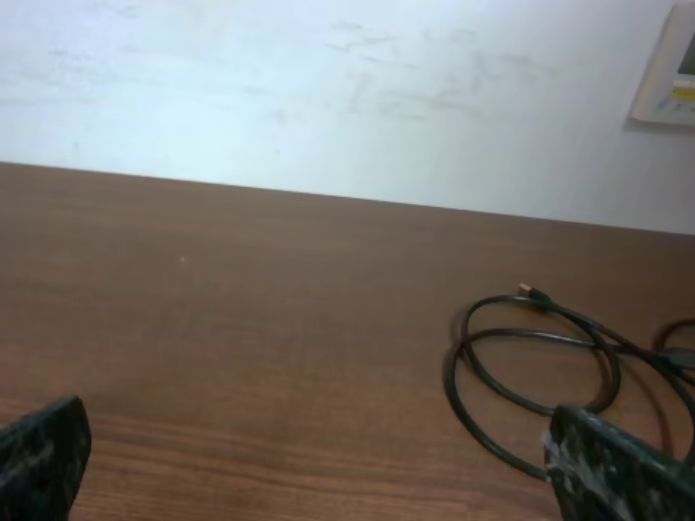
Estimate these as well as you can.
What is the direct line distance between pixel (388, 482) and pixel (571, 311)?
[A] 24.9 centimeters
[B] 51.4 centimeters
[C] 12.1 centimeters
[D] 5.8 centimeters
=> A
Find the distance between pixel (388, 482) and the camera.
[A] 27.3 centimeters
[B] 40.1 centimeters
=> A
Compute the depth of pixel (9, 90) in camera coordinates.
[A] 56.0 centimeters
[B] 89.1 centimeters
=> A
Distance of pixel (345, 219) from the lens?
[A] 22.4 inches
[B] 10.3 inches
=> A
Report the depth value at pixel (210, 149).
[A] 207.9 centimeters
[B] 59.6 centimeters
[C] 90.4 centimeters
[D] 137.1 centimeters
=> B
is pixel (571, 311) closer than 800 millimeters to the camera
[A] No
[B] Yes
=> B
